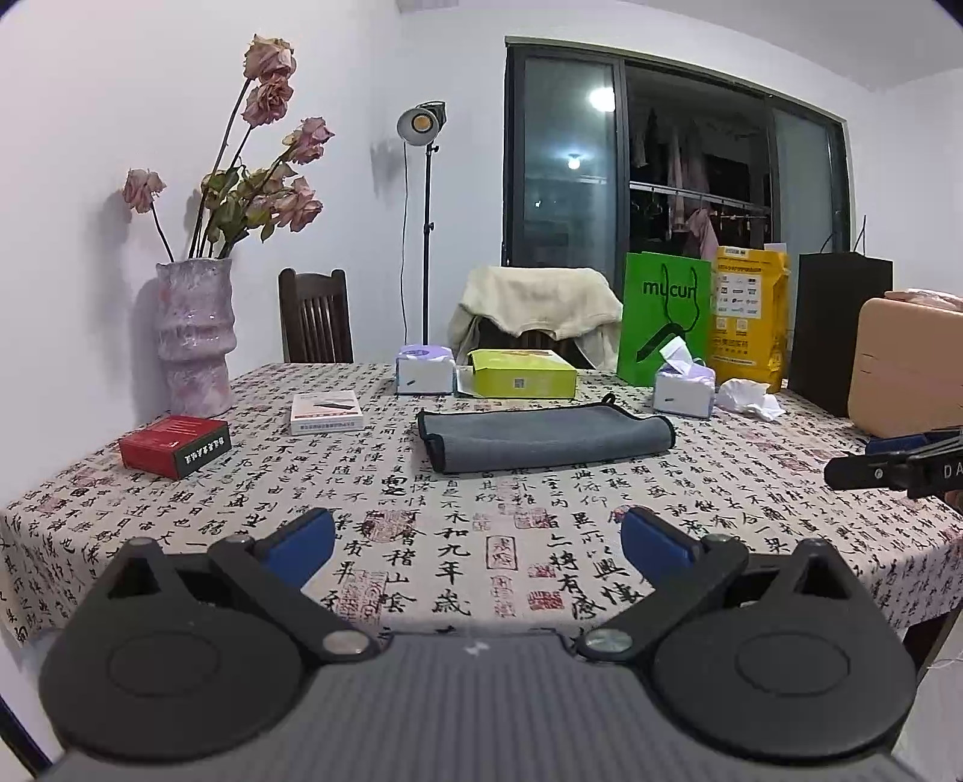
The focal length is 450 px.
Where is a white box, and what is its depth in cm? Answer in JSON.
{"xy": [422, 367], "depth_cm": 74.6}
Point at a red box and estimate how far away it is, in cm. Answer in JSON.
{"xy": [175, 446], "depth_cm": 39.7}
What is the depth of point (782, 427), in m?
0.613
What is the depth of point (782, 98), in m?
1.877
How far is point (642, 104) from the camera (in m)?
2.706
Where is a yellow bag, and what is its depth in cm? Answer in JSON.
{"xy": [750, 308], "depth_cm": 80.8}
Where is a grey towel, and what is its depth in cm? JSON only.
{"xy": [600, 430], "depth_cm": 53.2}
